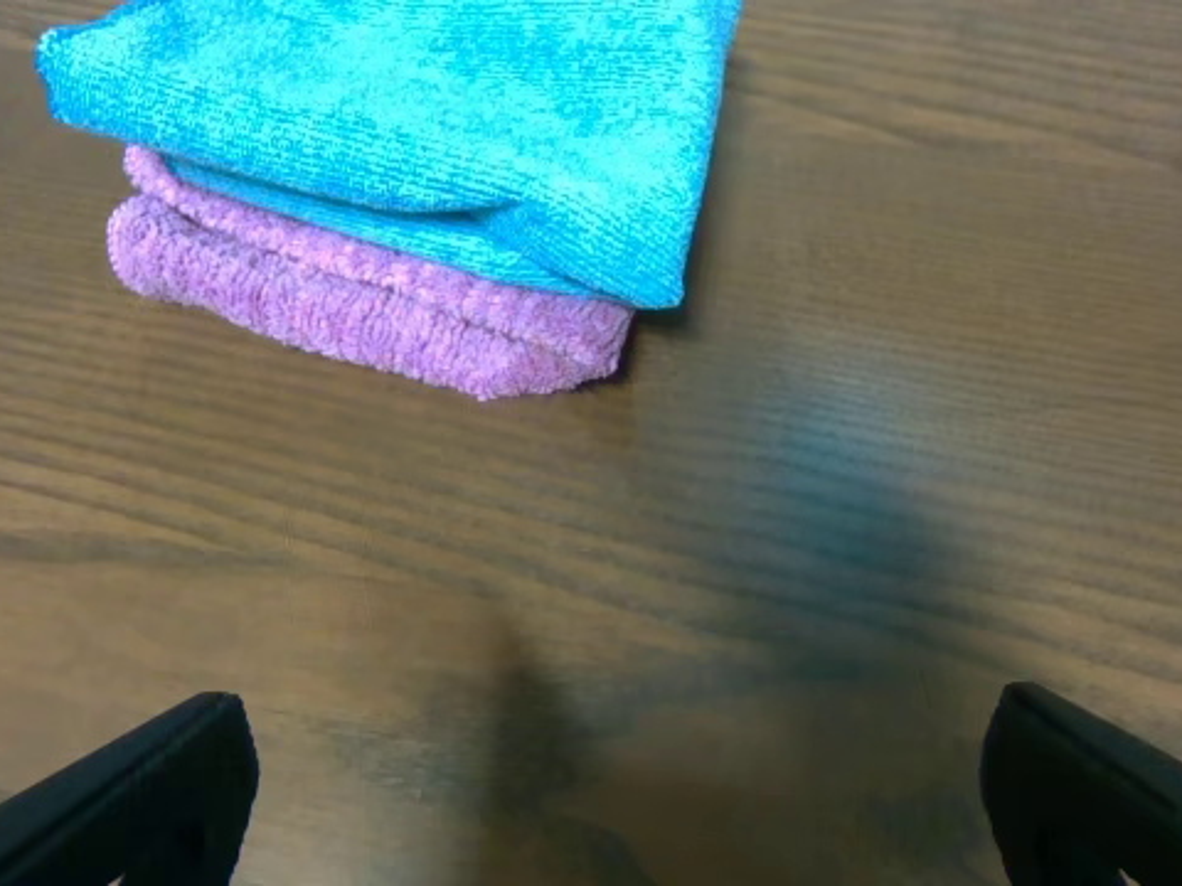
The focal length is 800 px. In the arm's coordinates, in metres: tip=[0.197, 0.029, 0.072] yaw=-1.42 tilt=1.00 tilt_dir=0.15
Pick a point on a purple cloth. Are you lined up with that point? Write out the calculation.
Purple cloth: at (348, 299)
Going straight down, the gripper lands at: (595, 812)
Error right in the image ≈ -0.068 m
Error up in the image ≈ 0.124 m
Image right, in the arm's axes = (cos(yaw), sin(yaw)) = (cos(-1.42), sin(-1.42)) = (0.150, -0.989)
Image up, in the arm's axes = (-sin(yaw), cos(yaw)) = (0.989, 0.150)
Move = error right × image right + error up × image up = -0.068 × (0.150, -0.989) + 0.124 × (0.989, 0.150) = (0.112, 0.086) m
New position = tip + move = (0.197, 0.029) + (0.112, 0.086) = (0.309, 0.115) m
Distance to move = √(0.112² + 0.086²) = 0.141 m
Lined up (within 0.02 m)? 0.141 ≥ 0.02, so no
